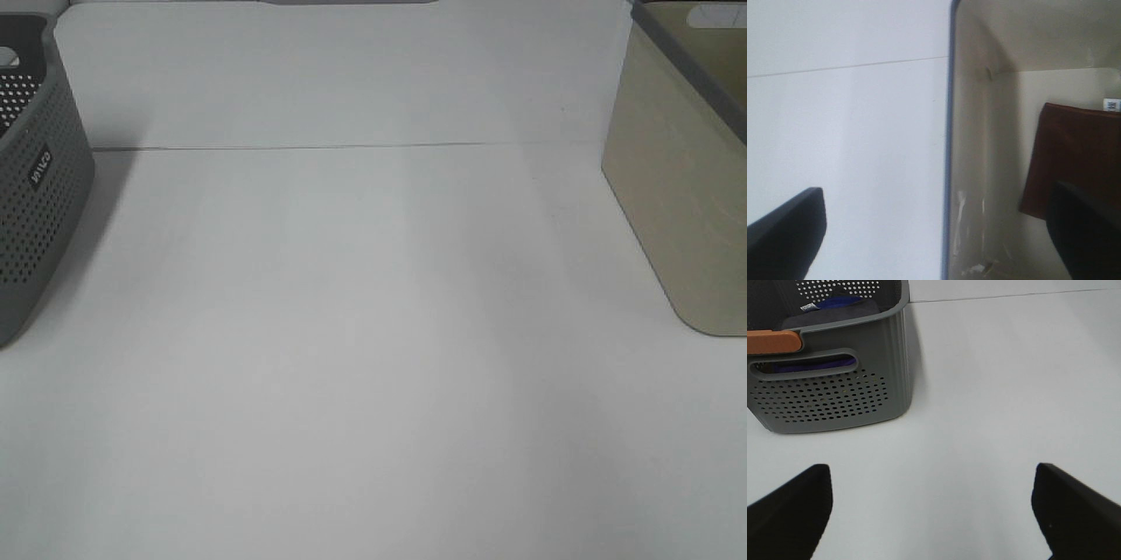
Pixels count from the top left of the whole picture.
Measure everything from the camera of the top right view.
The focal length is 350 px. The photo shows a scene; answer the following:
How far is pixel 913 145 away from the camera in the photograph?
0.50m

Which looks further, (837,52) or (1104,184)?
(837,52)

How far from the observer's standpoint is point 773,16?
62.7 centimetres

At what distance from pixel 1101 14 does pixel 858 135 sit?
13.65 inches

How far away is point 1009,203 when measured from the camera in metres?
0.44

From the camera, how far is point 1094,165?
0.42 metres

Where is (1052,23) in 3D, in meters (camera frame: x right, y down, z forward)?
(0.127, -0.127, 0.389)

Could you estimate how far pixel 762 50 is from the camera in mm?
607

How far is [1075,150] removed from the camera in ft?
1.41

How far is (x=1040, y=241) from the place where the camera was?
424 millimetres

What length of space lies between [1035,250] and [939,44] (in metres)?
0.32

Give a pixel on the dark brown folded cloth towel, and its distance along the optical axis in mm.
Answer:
(1075,155), 427 mm

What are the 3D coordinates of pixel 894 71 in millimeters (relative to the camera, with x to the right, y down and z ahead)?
(-62, -106, 545)

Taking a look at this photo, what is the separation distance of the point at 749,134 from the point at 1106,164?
51.4 cm

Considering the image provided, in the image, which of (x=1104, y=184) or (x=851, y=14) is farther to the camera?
(x=851, y=14)

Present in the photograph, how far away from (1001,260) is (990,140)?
149mm

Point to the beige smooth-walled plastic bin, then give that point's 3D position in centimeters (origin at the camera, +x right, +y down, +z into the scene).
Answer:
(980,146), at (6.0, 0.8, 46.5)

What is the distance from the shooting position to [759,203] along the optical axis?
52.8 cm

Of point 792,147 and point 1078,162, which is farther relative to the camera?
point 792,147
